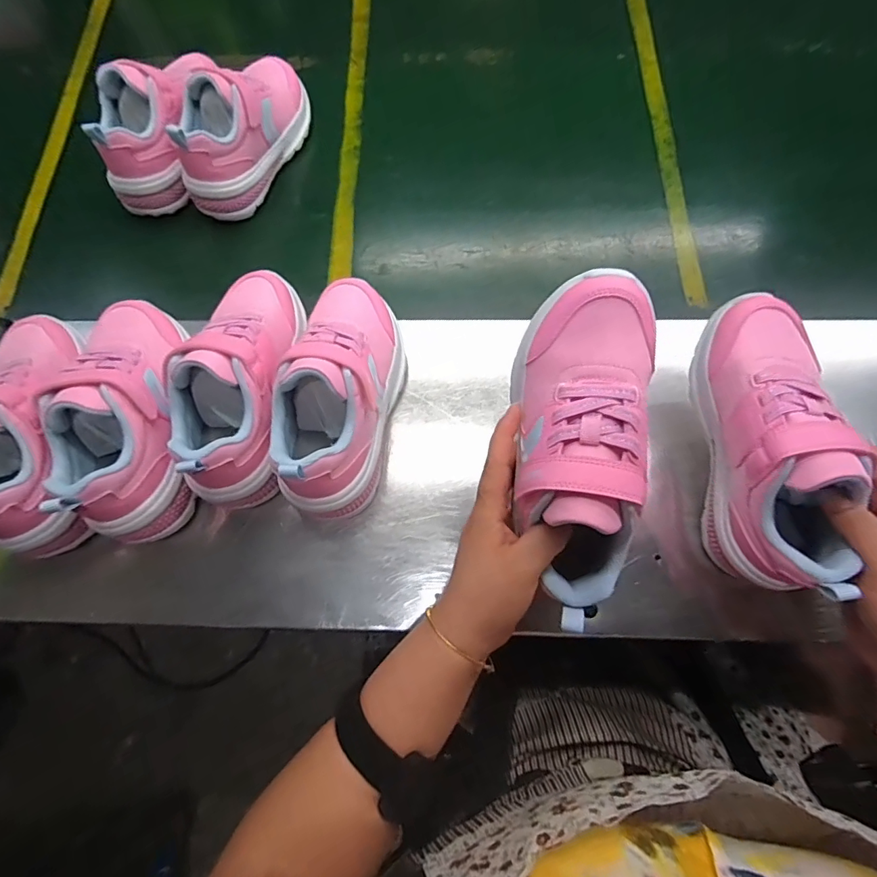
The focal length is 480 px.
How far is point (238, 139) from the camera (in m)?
0.460
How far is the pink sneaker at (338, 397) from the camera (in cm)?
36.8
